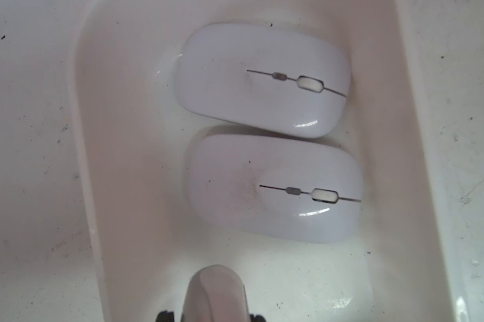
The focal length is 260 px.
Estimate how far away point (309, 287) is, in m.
0.173
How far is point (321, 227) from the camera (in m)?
0.150
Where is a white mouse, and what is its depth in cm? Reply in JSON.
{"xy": [259, 76], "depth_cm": 15.3}
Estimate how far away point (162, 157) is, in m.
0.191
